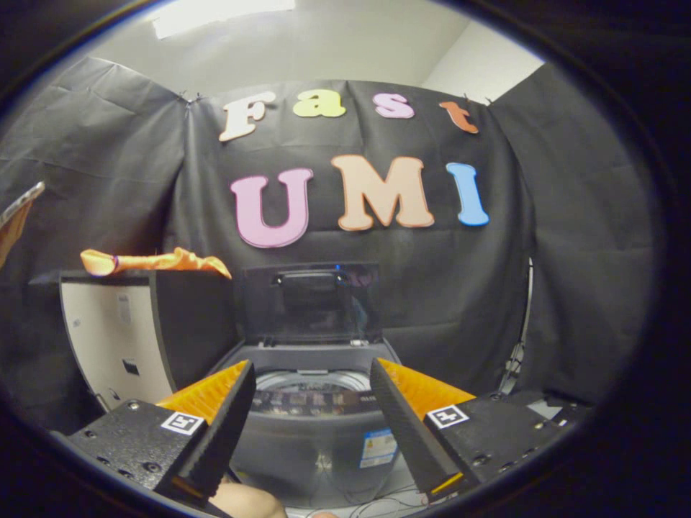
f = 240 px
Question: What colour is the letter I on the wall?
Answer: Blue

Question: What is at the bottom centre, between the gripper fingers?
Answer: It is a top-loading washing machine with its lid open.

Question: camera distance: the spot at pixel <151, 240> less than the grey top-loading washing machine at <309, 432>? True or false?
Answer: False

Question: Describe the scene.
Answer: A two-fingered gripper points toward an open top-loading washing machine in a space lined with black fabric. Colourful cut-out letters hang on the back wall, and an orange cloth lies on top of a cabinet to the left. Some cables are visible on the right and on the floor.

